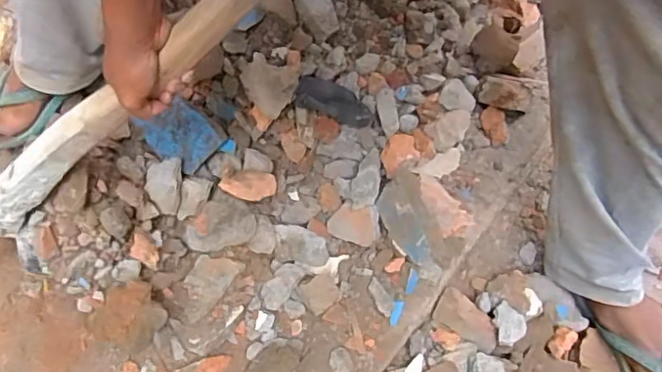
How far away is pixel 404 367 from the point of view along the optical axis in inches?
31.35

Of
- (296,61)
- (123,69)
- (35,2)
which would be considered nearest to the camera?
(123,69)

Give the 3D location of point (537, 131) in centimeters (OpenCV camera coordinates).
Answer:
(33.6, -8.8, 90.9)

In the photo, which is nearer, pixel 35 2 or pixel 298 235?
pixel 35 2

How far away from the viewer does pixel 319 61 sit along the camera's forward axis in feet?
2.77

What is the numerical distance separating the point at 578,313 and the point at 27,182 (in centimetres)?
78.7

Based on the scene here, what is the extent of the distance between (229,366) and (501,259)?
475 mm

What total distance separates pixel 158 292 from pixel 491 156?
0.53 metres

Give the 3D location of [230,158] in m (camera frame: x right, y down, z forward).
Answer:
(-0.154, -0.042, 0.842)

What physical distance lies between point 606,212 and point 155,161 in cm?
62.1

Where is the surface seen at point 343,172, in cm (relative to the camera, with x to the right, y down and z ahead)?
(1.9, -2.0, 84.5)

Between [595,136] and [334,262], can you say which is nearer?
[595,136]

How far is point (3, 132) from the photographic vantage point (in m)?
0.75

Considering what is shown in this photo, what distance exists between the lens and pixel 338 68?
847 mm

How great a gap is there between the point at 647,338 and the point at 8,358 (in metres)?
0.88

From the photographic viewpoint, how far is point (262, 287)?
793 mm

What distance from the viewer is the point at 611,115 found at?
0.61m

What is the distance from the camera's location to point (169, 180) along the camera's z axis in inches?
30.99

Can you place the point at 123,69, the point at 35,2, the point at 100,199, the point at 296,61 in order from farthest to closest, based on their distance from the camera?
the point at 296,61 > the point at 100,199 > the point at 35,2 > the point at 123,69

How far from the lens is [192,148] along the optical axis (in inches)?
32.14

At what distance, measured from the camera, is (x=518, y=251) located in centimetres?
93.4

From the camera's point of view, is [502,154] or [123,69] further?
[502,154]

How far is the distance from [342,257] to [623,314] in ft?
1.35
